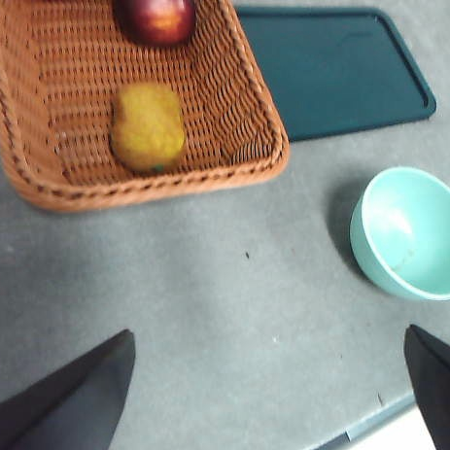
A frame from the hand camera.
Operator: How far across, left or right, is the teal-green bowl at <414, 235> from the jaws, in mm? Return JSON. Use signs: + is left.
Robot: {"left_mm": -143}
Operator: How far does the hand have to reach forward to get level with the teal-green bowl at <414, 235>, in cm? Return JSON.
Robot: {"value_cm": 31.2}
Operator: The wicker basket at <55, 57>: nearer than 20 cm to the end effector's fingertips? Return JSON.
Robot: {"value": false}
